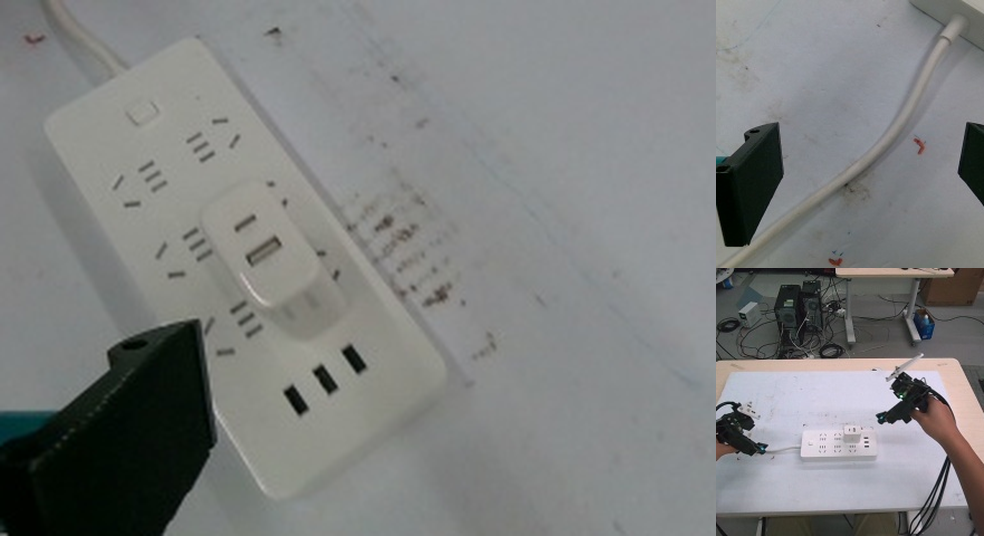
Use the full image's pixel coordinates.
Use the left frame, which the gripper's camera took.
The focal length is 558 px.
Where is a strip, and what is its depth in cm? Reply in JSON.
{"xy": [179, 154], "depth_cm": 25.5}
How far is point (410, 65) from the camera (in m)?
0.303
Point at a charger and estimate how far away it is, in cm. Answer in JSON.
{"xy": [267, 261], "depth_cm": 23.2}
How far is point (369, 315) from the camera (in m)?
0.229
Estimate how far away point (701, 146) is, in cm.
28.3
